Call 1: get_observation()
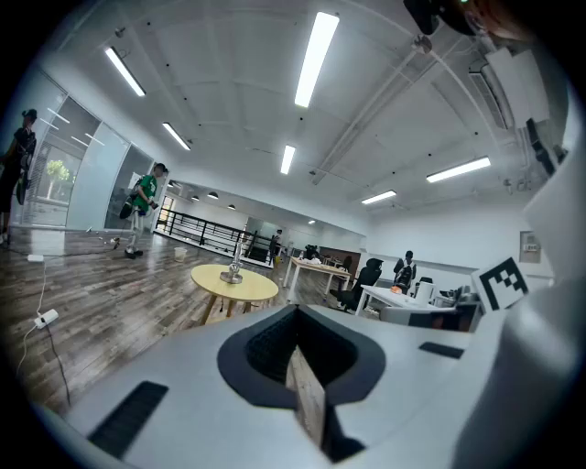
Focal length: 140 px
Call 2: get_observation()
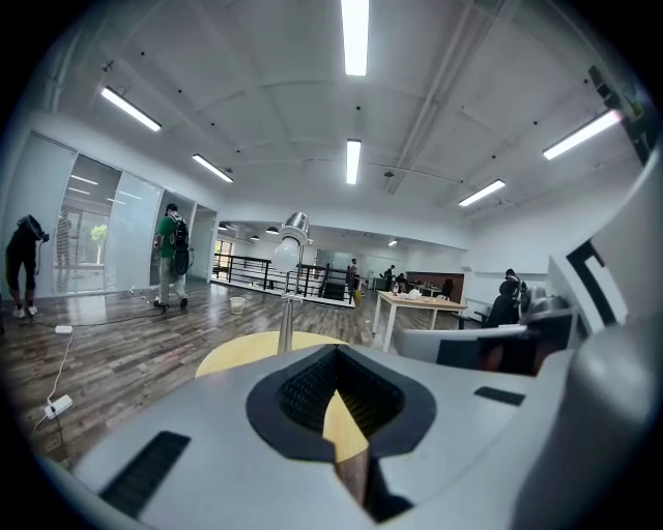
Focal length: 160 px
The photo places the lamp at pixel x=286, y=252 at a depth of 0.9ft.
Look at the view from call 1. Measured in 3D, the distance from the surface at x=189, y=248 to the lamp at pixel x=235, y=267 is 13.6ft.
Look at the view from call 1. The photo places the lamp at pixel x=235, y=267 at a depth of 2.5ft.
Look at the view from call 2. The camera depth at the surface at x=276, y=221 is 14.1ft.
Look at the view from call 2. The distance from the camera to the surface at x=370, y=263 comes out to 18.1ft.
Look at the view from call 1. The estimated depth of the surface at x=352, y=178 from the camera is 12.8ft.
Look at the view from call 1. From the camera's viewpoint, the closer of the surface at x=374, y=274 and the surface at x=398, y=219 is the surface at x=374, y=274.
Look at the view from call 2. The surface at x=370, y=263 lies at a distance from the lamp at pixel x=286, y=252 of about 17.8ft.
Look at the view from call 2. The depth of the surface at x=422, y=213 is 13.1ft.
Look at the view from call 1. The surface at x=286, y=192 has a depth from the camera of 15.4ft.
